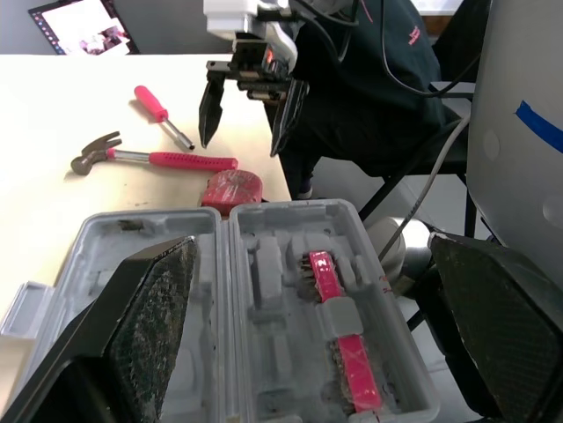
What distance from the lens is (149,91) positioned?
1.556 feet

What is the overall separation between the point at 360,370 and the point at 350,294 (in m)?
0.06

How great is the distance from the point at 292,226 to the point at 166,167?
16.2 centimetres

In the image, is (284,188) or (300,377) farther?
(284,188)

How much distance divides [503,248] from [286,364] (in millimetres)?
176

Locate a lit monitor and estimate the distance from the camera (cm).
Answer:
(82, 24), 94.3 cm

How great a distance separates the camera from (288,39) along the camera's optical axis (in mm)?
311

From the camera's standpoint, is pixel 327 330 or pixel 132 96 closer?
pixel 327 330

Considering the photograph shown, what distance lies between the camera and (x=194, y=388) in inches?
8.35

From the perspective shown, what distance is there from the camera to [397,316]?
23.7 centimetres

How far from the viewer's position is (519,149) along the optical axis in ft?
0.63

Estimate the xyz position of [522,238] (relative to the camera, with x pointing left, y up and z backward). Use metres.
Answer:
(-0.146, -0.013, -0.210)

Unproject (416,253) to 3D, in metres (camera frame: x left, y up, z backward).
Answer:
(-0.148, -0.041, -0.385)

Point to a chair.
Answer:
(401, 174)

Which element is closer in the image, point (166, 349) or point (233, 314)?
point (166, 349)

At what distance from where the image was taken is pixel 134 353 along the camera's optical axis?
6.3 cm

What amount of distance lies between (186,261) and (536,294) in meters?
0.08

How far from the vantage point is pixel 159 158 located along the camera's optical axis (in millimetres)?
378

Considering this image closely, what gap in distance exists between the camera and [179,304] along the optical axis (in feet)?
0.29

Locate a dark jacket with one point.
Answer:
[378, 89]
